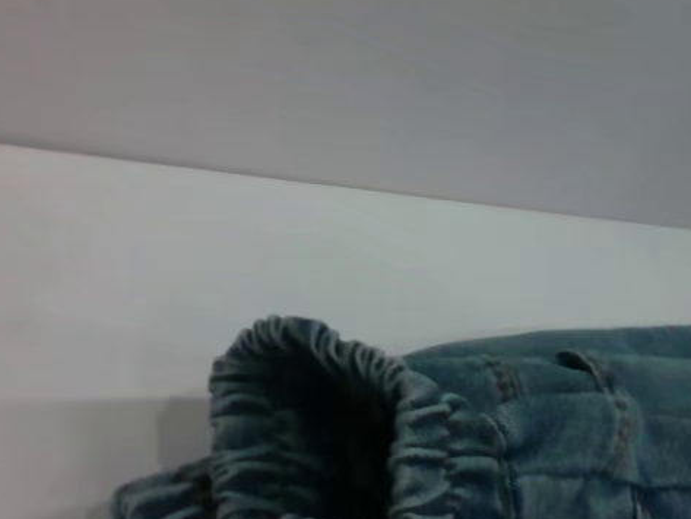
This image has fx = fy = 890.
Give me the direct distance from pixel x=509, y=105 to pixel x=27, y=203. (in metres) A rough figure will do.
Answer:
Around 0.20 m.
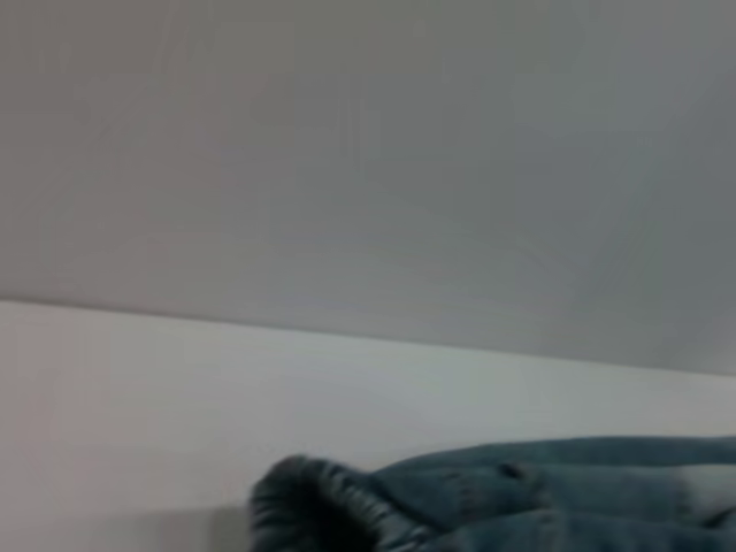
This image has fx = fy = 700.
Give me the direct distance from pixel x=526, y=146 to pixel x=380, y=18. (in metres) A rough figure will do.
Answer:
Around 0.11 m.
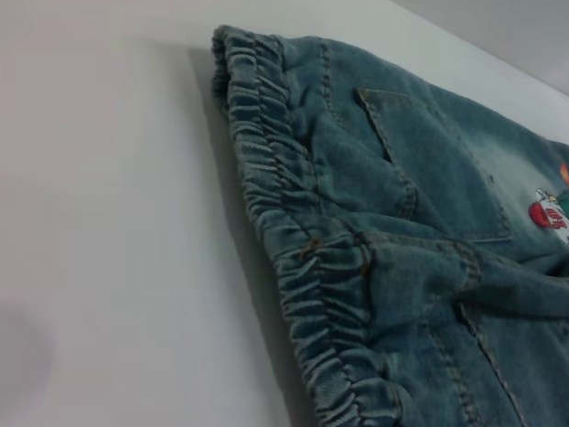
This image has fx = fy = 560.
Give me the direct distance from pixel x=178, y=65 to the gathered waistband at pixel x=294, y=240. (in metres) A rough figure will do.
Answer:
Around 0.12 m.
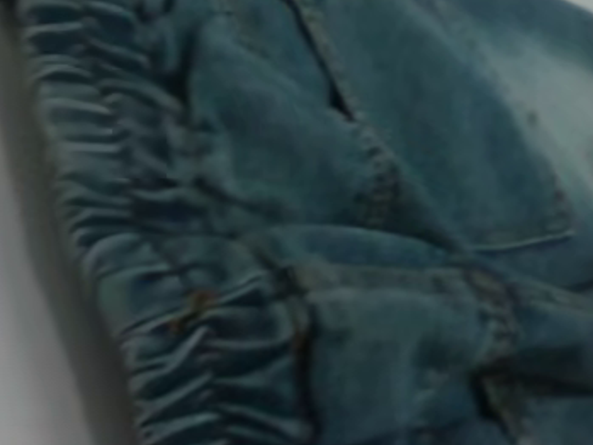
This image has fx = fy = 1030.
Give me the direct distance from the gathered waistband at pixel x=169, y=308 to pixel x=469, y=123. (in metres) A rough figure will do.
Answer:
Around 0.21 m.
